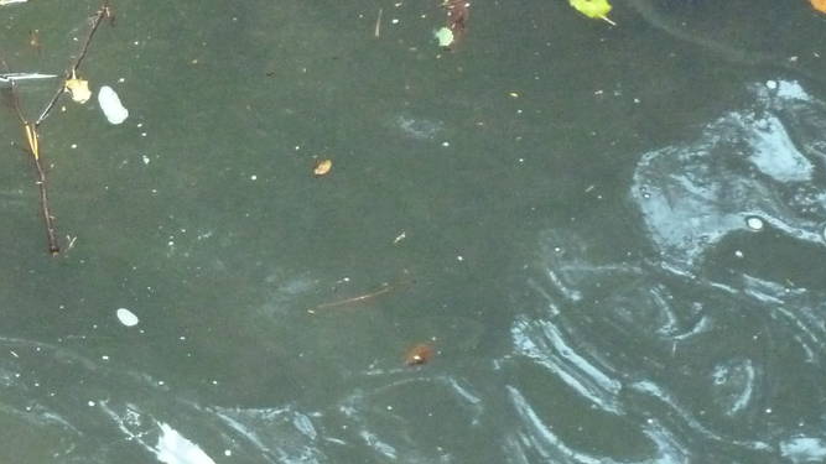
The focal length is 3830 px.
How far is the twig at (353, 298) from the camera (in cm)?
511.0
